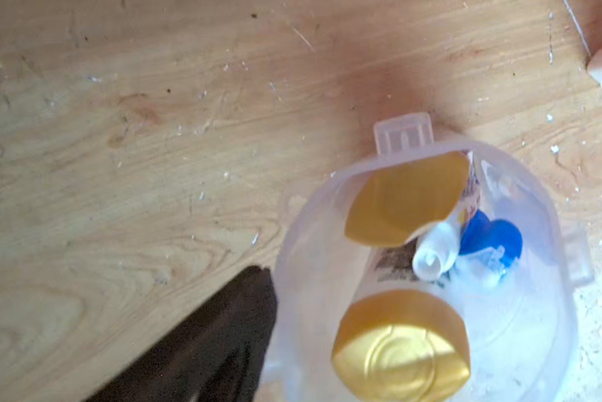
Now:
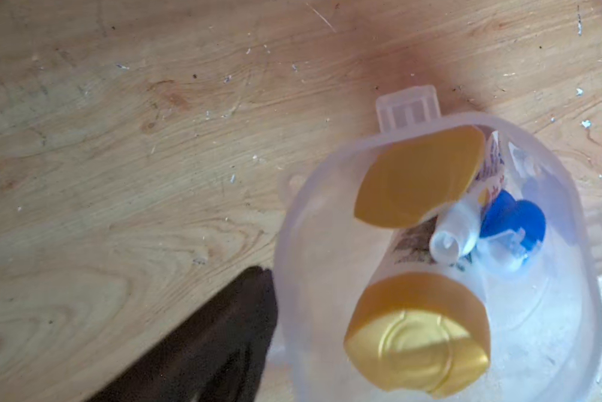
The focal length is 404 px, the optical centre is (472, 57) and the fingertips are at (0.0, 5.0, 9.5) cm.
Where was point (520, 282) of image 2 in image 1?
[495, 299]
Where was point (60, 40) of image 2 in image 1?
[28, 49]
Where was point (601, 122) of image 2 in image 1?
[569, 147]
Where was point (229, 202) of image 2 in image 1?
[197, 220]
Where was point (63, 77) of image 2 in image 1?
[29, 87]
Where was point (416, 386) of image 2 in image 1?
[399, 400]
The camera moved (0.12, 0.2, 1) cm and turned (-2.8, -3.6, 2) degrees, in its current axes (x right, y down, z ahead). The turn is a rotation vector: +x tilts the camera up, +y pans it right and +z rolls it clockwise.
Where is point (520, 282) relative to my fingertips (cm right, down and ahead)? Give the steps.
Same point in image 1: (495, 299)
Lens distortion: small, but non-square pixels can throw off triangulation
Depth by eye ~ 12.3 cm
Right of the camera ~ 1.5 cm
Down from the camera ~ 6.4 cm
Offset = (right, down, depth) - fingertips = (1.5, 6.4, 12.3) - (0.0, 5.0, 9.5) = (1.5, 1.4, 2.8) cm
Between the fingers? no
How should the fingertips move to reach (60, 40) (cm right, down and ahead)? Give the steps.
Same point in image 1: (28, 49)
Lens distortion: small
With the camera's turn undone = (28, 49) rotated by (2.8, 3.6, -2) degrees = (80, 44)
Shift in x = 80 - 60 = 20 px
Pixels from centre = 80 - 472 = -392 px
Depth = (focal length * move right - pixels from centre * move ahead) / shift = (404 * 0.12 - (-392) * 1) / 20 = (48.48 - (-392)) / 20 = 440.48 / 20 = 22.0 cm
Right of the camera ~ -22.6 cm
Down from the camera ~ -0.8 cm
Offset = (right, down, depth) - fingertips = (-22.6, -0.8, 22.0) - (0.0, 5.0, 9.5) = (-22.6, -5.8, 12.5) cm
Between the fingers? no
